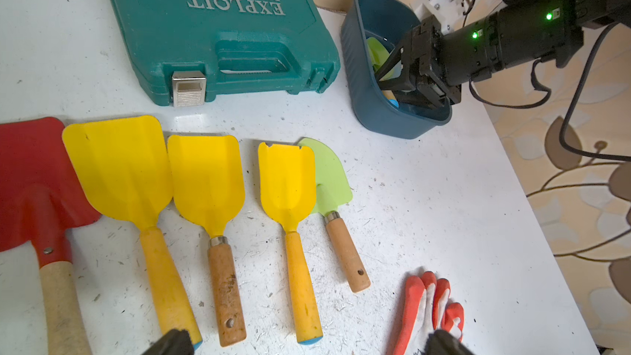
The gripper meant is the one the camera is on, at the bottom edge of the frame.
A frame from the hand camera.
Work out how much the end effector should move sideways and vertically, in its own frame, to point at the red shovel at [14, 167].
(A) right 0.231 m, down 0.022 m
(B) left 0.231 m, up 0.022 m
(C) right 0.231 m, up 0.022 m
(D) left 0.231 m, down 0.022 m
B
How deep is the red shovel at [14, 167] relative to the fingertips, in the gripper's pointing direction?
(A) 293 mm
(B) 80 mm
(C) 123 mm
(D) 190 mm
C
